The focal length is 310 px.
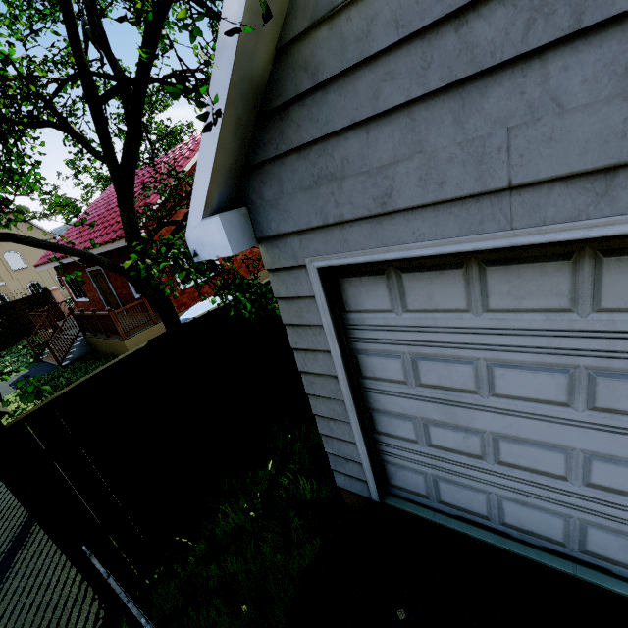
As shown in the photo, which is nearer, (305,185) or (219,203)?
(305,185)

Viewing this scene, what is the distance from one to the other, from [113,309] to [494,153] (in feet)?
54.6

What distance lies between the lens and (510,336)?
74.3 inches

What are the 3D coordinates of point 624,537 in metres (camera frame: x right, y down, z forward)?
(2.03, 1.46, 2.05)

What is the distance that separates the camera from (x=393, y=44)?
4.90 ft

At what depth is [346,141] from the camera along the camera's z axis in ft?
5.93

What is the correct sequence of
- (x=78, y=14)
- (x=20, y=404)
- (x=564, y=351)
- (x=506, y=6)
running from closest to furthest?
1. (x=506, y=6)
2. (x=564, y=351)
3. (x=78, y=14)
4. (x=20, y=404)

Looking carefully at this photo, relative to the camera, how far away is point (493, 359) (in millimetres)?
2010

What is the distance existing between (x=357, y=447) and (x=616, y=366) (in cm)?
203

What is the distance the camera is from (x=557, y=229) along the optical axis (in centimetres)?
143

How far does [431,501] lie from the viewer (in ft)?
9.61

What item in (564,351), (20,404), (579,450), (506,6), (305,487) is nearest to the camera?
(506,6)

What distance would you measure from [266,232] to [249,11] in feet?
3.99

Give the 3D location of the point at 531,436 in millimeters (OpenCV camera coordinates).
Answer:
(1451, 815, 2096)

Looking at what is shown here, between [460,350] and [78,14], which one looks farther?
[78,14]

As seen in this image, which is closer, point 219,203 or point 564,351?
point 564,351

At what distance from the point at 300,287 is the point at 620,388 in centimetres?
201

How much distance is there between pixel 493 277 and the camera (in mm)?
1797

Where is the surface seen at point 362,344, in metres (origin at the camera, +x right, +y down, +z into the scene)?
(0.39, 0.25, 2.55)

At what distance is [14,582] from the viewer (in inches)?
161

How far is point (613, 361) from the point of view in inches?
65.2

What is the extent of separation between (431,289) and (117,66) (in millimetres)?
4310

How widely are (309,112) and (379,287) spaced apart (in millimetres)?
1173
